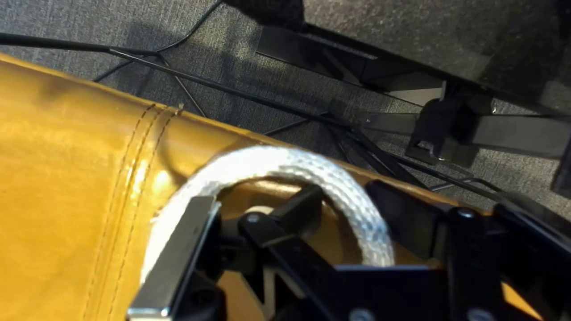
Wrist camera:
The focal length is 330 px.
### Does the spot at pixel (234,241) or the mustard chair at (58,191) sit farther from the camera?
The mustard chair at (58,191)

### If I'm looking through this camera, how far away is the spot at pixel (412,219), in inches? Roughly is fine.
5 in

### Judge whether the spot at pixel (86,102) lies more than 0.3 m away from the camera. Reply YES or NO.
NO

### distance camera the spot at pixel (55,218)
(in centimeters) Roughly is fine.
16 cm

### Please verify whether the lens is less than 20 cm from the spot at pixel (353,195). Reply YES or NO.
YES

